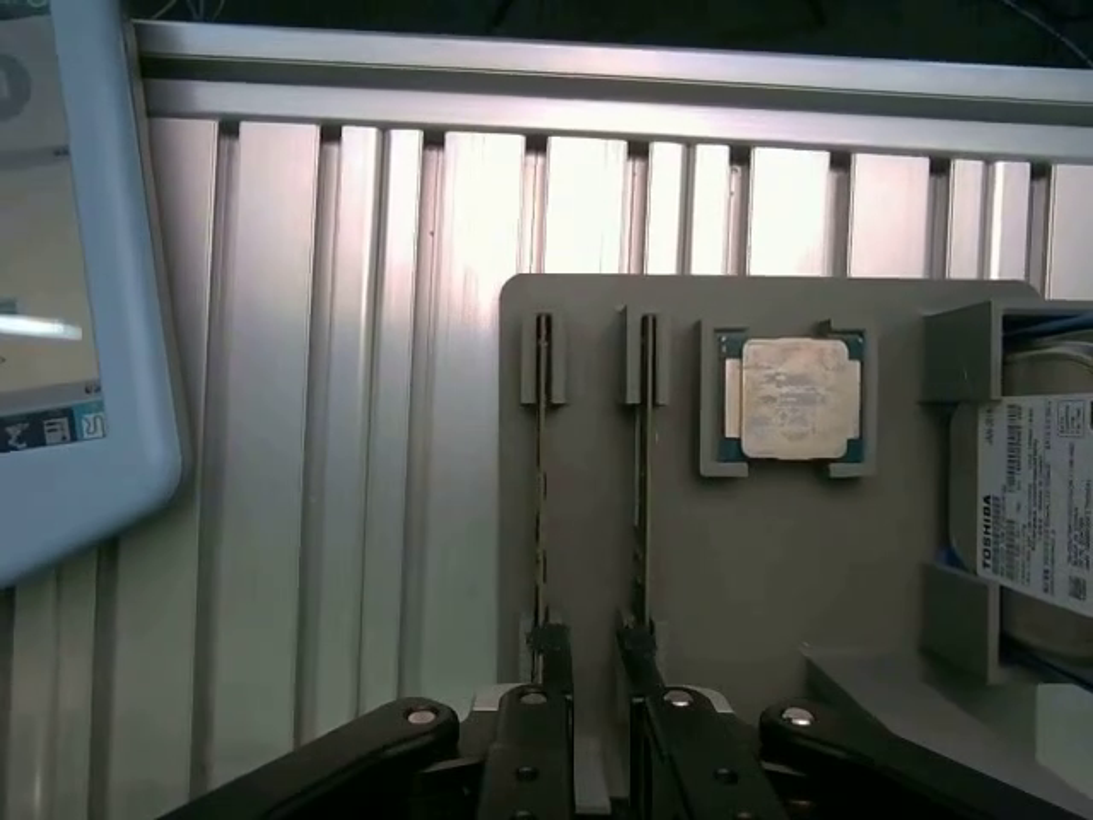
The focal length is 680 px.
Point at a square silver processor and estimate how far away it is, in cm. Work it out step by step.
Location: (803, 383)
Edges: (800, 339), (800, 460)
Size in pixels = 460 − 339 = 121 px
Real size ≈ 4.3 cm
Depth = focal length × real size / size in pixels = 680 × 4.3 / 121 = 24.2 cm
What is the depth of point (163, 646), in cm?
25.7
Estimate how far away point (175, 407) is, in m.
0.23
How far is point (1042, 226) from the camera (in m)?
0.27
